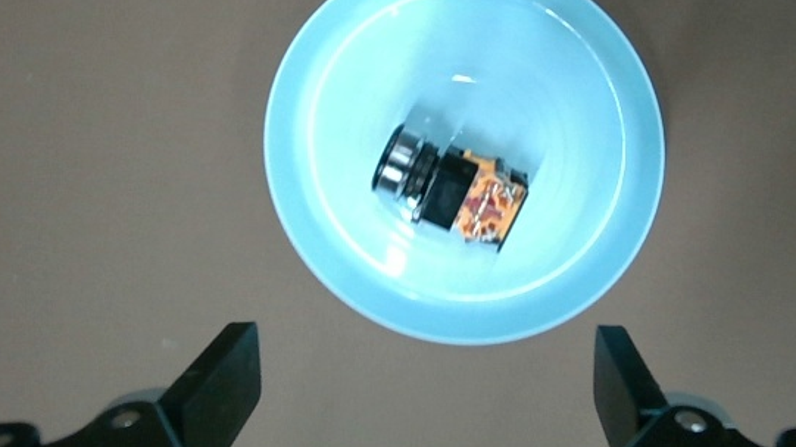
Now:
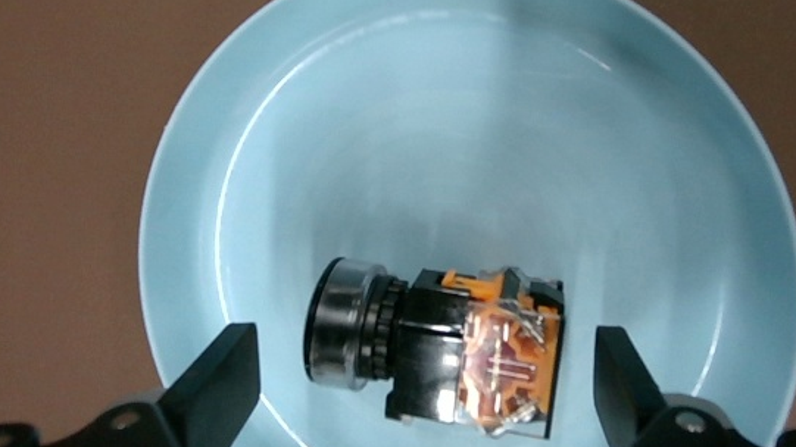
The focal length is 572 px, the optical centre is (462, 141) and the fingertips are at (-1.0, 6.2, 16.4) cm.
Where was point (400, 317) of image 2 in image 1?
[434, 168]
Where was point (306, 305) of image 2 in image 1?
[381, 148]
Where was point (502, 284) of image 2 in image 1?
[495, 165]
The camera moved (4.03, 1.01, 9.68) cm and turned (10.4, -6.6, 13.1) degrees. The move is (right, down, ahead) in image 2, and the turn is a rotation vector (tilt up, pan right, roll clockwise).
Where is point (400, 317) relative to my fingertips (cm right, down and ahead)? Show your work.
In image 1: (434, 168)
Lens distortion: small
Without the rotation = (434, 168) rotated by (-10.4, 6.6, -13.1) degrees = (519, 272)
Disparity in x = 519 − 400 = 119 px
Pixels from centre = 519 − 462 = 57 px
Depth = (focal length × move right − pixels from centre × move ahead) / disparity = (572 × 4.03 − 57 × 9.68) / 119 = (2305.16 − 551.76) / 119 = 1753.4 / 119 = 14.7 cm
Right of the camera = (x − centre x) × depth / focal length = (400 − 462) × 14.7 / 572 = -1.6 cm
Down from the camera = (y − centre y) × depth / focal length = (317 − 141) × 14.7 / 572 = 4.5 cm
Offset = (right, down, depth) − fingertips = (-1.6, 4.5, 14.7) − (-1.0, 6.2, 16.4) = (-0.6, -1.7, -1.7) cm
Between the fingers? no
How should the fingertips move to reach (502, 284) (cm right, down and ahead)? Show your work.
In image 1: (495, 165)
Lens distortion: small
Without the rotation = (495, 165) rotated by (-10.4, 6.6, -13.1) degrees = (580, 255)
Disparity in x = 580 − 502 = 78 px
Pixels from centre = 580 − 462 = 118 px
Depth = (focal length × move right − pixels from centre × move ahead) / disparity = (572 × 4.03 − 118 × 9.68) / 78 = (2305.16 − 1142.24) / 78 = 1162.92 / 78 = 14.9 cm
Right of the camera = (x − centre x) × depth / focal length = (502 − 462) × 14.9 / 572 = 1.0 cm
Down from the camera = (y − centre y) × depth / focal length = (284 − 141) × 14.9 / 572 = 3.7 cm
Offset = (right, down, depth) − fingertips = (1.0, 3.7, 14.9) − (-1.0, 6.2, 16.4) = (2.0, -2.5, -1.5) cm
Between the fingers? no
